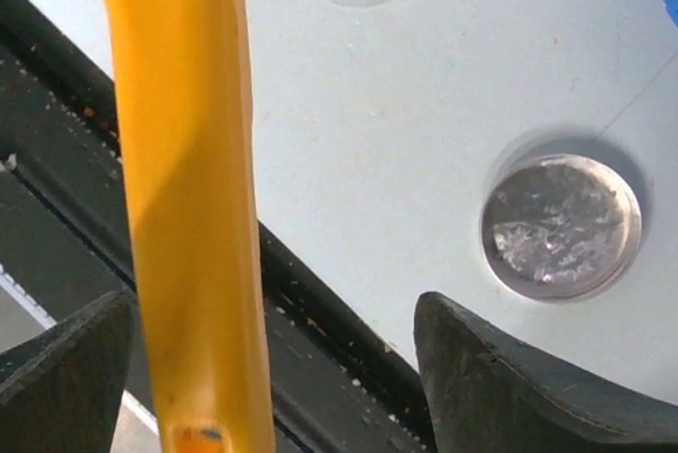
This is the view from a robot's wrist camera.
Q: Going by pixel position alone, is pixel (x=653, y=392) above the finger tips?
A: no
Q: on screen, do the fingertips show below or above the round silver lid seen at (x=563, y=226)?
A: below
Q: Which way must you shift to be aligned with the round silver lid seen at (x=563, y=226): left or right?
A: right
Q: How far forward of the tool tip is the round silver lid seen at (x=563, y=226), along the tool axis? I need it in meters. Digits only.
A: 0.141
